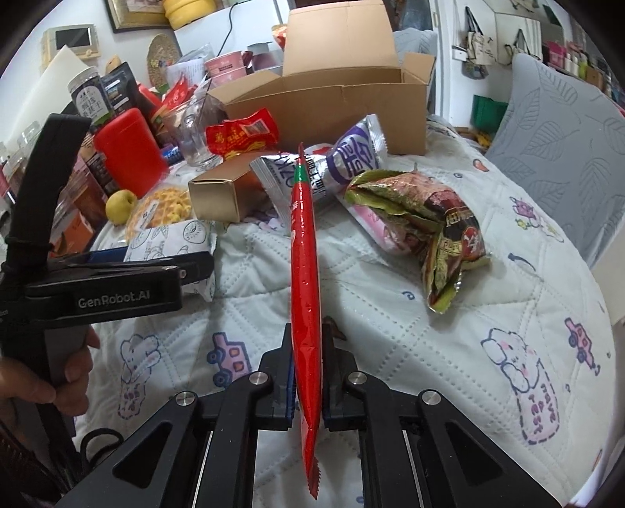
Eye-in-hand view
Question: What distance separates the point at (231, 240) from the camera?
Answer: Approximately 18.5 centimeters.

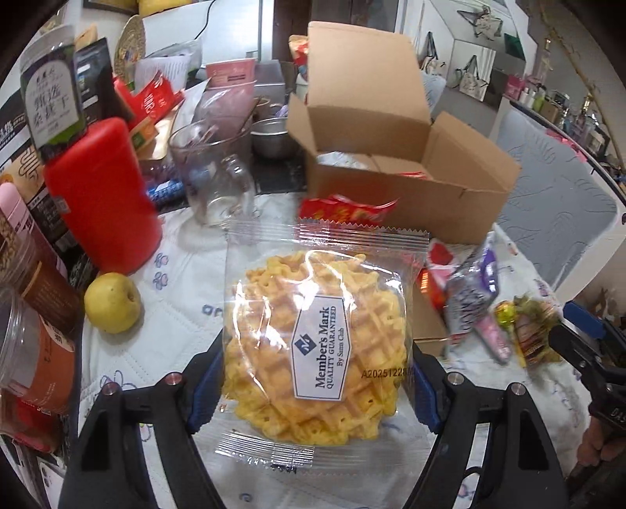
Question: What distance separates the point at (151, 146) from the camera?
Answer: Approximately 24.9 centimeters.

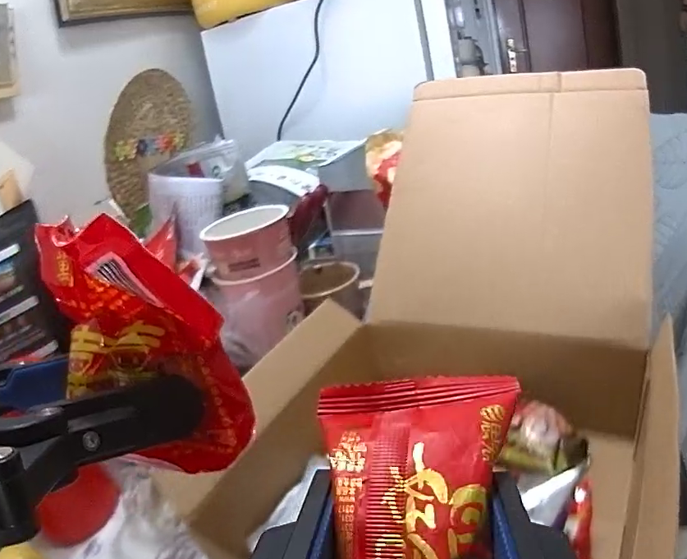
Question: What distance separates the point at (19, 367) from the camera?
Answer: Approximately 16.6 centimeters.

